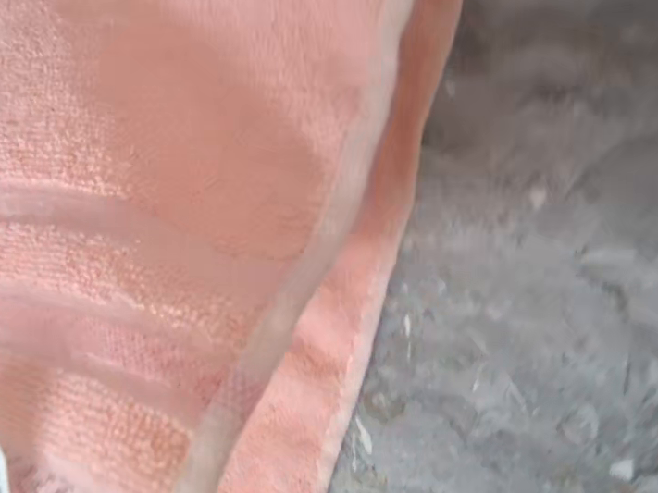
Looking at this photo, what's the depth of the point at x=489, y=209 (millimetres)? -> Roughly 237 millimetres
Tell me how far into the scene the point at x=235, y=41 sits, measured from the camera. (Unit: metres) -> Roughly 0.226 metres
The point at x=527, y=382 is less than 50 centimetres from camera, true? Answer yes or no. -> Yes
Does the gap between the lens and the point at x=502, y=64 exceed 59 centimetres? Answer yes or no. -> No
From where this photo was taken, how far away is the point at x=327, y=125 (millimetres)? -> Roughly 218 millimetres
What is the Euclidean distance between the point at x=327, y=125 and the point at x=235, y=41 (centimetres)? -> Roughly 4.6 centimetres
